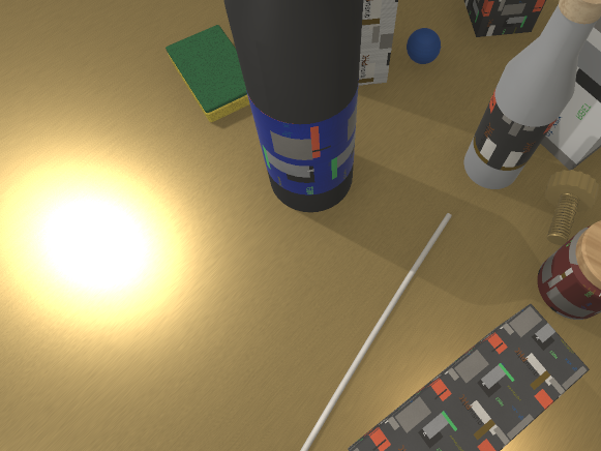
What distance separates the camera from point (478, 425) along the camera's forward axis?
0.334 metres

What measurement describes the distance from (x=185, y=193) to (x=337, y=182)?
0.540ft

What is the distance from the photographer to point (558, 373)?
0.343 metres

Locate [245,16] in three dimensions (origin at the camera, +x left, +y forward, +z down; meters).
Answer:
(0.032, 0.297, -0.124)

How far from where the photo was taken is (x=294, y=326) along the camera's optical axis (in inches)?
18.29

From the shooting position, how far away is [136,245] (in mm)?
508

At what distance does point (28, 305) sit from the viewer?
491 mm

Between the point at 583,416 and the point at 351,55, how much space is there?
36.7 cm

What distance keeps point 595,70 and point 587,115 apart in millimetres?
49

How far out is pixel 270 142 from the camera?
40.9cm

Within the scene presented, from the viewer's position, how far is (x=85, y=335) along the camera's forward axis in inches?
18.73

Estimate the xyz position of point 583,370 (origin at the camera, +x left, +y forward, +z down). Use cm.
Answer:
(-20.8, 34.2, 10.7)

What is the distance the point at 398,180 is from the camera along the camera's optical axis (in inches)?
20.40

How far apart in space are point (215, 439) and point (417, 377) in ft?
0.600

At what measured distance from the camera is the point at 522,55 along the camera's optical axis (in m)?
0.374

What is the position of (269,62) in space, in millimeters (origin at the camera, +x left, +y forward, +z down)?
(19, 313, -102)
